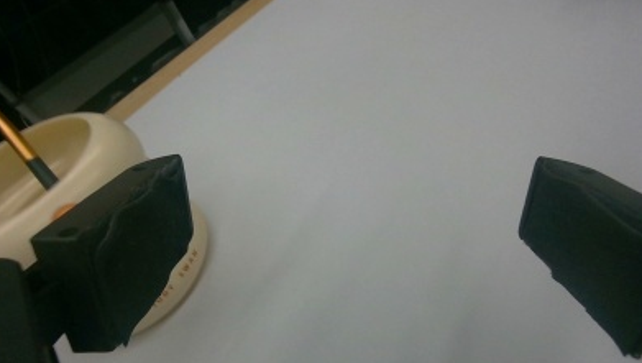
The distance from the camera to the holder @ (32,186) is 211mm.
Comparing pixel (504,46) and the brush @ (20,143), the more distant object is pixel (504,46).
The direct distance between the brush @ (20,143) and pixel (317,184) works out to 166mm.
